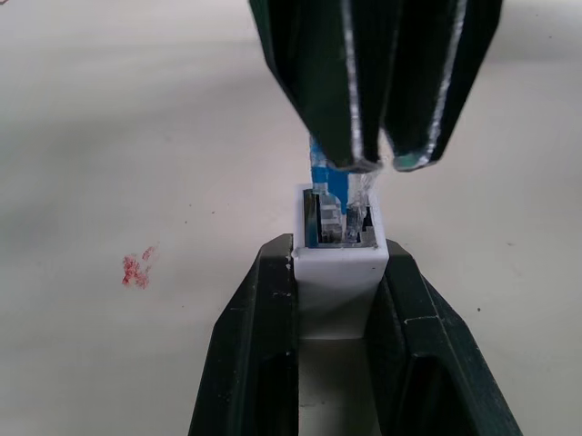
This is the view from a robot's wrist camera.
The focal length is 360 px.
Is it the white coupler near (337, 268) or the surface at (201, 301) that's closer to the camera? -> Looking at the white coupler near (337, 268) and the surface at (201, 301), the camera sits closer to the white coupler near (337, 268).
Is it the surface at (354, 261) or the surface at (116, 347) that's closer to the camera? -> Looking at the surface at (354, 261) and the surface at (116, 347), the camera sits closer to the surface at (354, 261).
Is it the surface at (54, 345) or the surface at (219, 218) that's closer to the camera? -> Looking at the surface at (54, 345) and the surface at (219, 218), the camera sits closer to the surface at (54, 345).
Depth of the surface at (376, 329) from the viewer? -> From the viewpoint of this photo, the surface at (376, 329) is 2.9 inches away.
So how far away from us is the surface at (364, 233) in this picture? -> Seen from the camera, the surface at (364, 233) lies at a depth of 3.0 inches.
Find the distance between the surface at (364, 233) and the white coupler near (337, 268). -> Measured in 3D, the distance from the surface at (364, 233) to the white coupler near (337, 268) is 0.4 inches.
